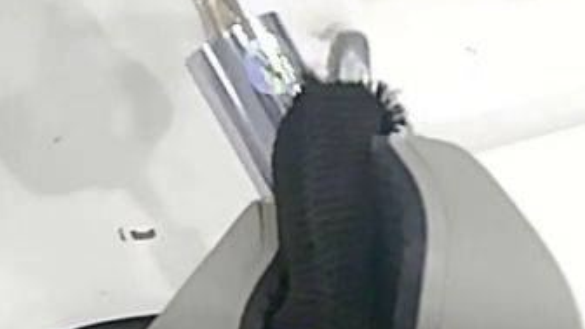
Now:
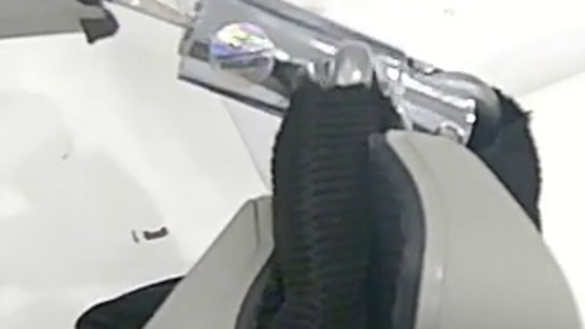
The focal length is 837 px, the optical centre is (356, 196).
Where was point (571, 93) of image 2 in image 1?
[568, 144]
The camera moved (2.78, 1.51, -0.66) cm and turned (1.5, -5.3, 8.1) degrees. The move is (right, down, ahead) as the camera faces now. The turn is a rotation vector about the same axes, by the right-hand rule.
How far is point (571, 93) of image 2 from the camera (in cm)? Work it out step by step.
In image 1: (568, 144)
Lens distortion: small
Corrected for the turn = (568, 144) rotated by (-1.5, 5.3, -8.1) degrees = (644, 129)
Shift in x = 644 - 571 = 73 px
Pixels from centre = 644 - 356 = 288 px
Depth = (focal length × move right - pixels from centre × move ahead) / shift = (837 × 2.78 - 288 × (-0.66)) / 73 = (2326.86 - (-190.08)) / 73 = 2516.94 / 73 = 34.5 cm
